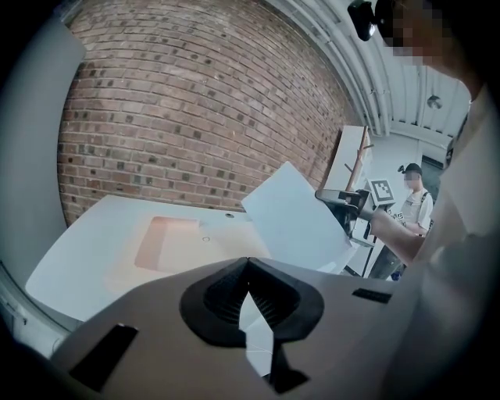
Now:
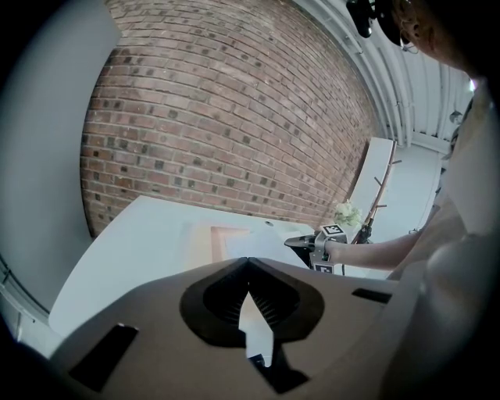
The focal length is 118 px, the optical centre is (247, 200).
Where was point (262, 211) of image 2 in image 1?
[224, 203]
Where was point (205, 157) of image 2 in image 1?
[159, 154]
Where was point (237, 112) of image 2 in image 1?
[187, 110]
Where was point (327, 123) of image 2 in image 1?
[288, 112]
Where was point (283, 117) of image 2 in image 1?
[235, 109]
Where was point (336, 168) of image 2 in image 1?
[303, 157]
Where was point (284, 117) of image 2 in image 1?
[237, 109]
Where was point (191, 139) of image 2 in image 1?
[145, 139]
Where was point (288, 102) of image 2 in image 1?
[241, 94]
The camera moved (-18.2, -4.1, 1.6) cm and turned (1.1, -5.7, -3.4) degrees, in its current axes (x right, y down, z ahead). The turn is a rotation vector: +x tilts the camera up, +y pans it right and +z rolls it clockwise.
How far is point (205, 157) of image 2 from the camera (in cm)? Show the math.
Match in image 1: (159, 154)
Lens distortion: too large to triangulate
Depth by eye ≈ 53.4 cm
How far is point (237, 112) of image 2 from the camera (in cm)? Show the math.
Match in image 1: (187, 110)
Lens distortion: too large to triangulate
Depth by eye ≈ 49.5 cm
